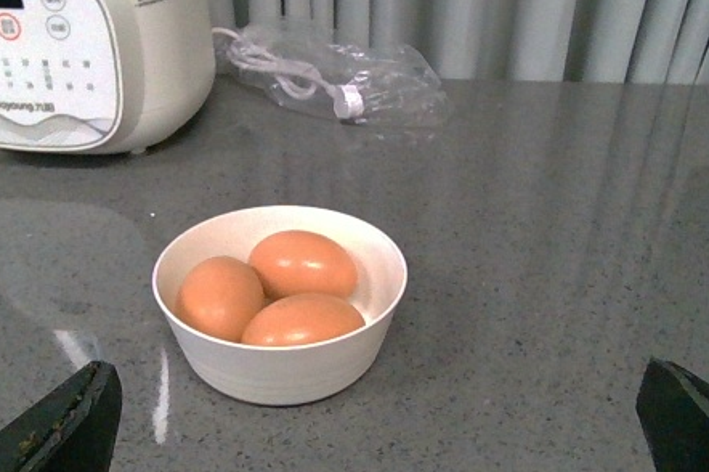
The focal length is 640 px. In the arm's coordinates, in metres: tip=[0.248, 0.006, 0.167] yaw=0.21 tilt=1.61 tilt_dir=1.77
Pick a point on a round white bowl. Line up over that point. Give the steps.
Round white bowl: at (252, 373)
Going straight down, the gripper lands: below the picture
Error right in the picture ≈ -0.036 m
Error up in the picture ≈ 0.132 m
Picture right, in the arm's axes = (cos(yaw), sin(yaw)) = (cos(0.21), sin(0.21)) = (0.978, 0.208)
Picture up, in the arm's axes = (-sin(yaw), cos(yaw)) = (-0.208, 0.978)
Move = error right · picture right + error up · picture up = -0.036 · (0.978, 0.208) + 0.132 · (-0.208, 0.978) = (-0.063, 0.122) m
Goal = tip + move = (0.248, 0.006) + (-0.063, 0.122) = (0.185, 0.128) m
Length of the move = √((-0.063)² + 0.122²) = 0.137 m
Lined up to begin with (within 0.02 m)? 0.137 ≥ 0.02, so no
